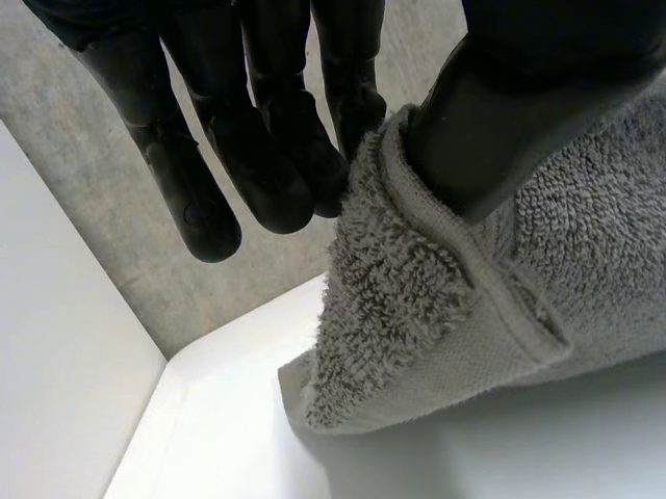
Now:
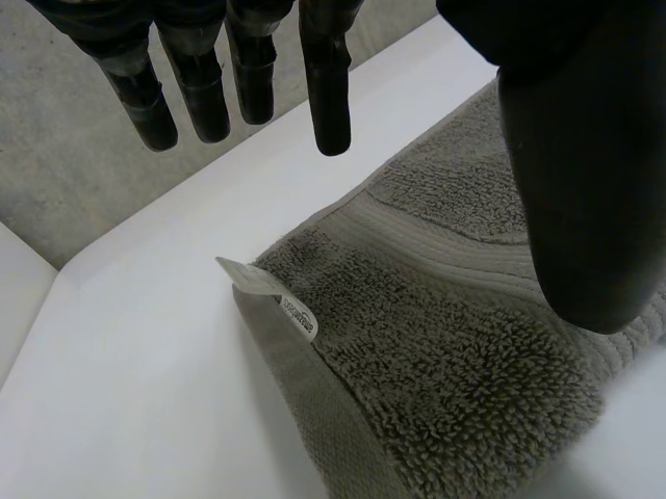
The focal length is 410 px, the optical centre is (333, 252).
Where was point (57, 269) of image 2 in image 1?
[167, 359]
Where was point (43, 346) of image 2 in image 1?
[151, 436]
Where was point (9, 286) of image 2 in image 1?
[133, 373]
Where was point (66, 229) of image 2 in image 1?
[180, 325]
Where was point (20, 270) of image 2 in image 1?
[141, 359]
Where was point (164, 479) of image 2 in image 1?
out of view
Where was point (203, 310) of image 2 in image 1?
[291, 437]
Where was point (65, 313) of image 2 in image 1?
[171, 406]
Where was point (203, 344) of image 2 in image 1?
[289, 472]
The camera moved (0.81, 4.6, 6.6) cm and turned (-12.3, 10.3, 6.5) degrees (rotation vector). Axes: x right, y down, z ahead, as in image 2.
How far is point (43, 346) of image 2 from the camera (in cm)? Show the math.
In image 1: (151, 436)
Lens distortion: small
Corrected for the turn = (151, 436) rotated by (12.3, -10.3, -6.5) degrees = (92, 373)
Disparity in x = 92 − 43 = 49 px
Pixels from centre = 92 − 333 = -241 px
Depth = (focal length × move right − pixels from centre × move ahead) / disparity = (410 × 0.81 − (-241) × 6.6) / 49 = (332.1 − (-1590.6)) / 49 = 1922.7 / 49 = 39.2 cm
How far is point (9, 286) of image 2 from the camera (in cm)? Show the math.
In image 1: (133, 373)
Lens distortion: small
Corrected for the turn = (133, 373) rotated by (12.3, -10.3, -6.5) degrees = (56, 317)
Disparity in x = 56 − 9 = 47 px
Pixels from centre = 56 − 333 = -277 px
Depth = (focal length × move right − pixels from centre × move ahead) / disparity = (410 × 0.81 − (-277) × 6.6) / 47 = (332.1 − (-1828.2)) / 47 = 2160.3 / 47 = 46.0 cm
